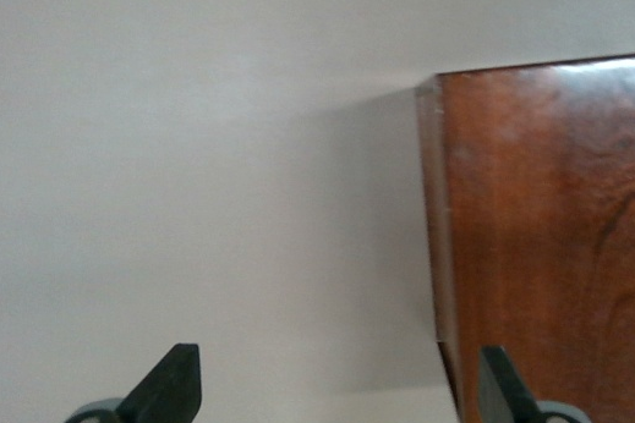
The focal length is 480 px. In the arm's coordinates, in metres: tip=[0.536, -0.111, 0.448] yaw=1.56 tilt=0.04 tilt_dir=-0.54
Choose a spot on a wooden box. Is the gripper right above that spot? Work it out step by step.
Wooden box: pixel (589, 182)
Spot straight below the gripper: (368, 195)
Gap right in the picture ≈ 0.191 m
Gap up in the picture ≈ 0.036 m
Picture right, in the arm's axes = (cos(yaw), sin(yaw)) = (cos(1.56), sin(1.56)) = (0.011, 1.000)
Picture up, in the arm's axes = (-sin(yaw), cos(yaw)) = (-1.000, 0.011)
Move = gap right × picture right + gap up × picture up = 0.191 × (0.011, 1.000) + 0.036 × (-1.000, 0.011) = (-0.034, 0.191) m
New position = tip + move = (0.536, -0.111) + (-0.034, 0.191) = (0.502, 0.080) m
Length of the move = √((-0.034)² + 0.191²) = 0.194 m
Lined up (within 0.02 m)? 0.194 ≥ 0.02, so no
